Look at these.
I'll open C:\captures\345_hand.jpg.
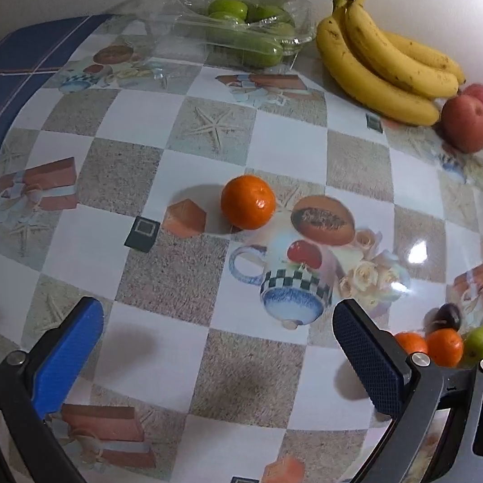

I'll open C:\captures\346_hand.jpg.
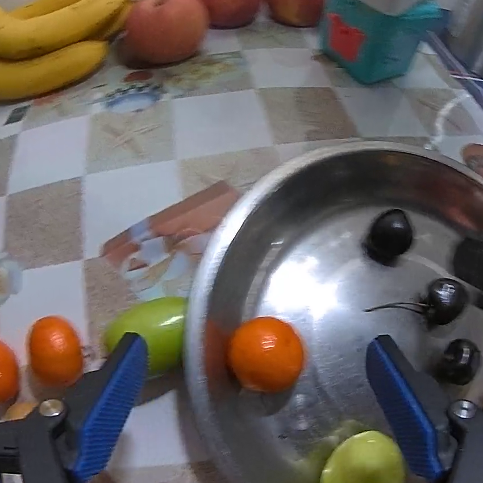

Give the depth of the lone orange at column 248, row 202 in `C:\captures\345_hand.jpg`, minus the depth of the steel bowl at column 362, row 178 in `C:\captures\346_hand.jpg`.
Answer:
-35 mm
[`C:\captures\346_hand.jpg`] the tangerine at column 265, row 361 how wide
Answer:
About 37 mm
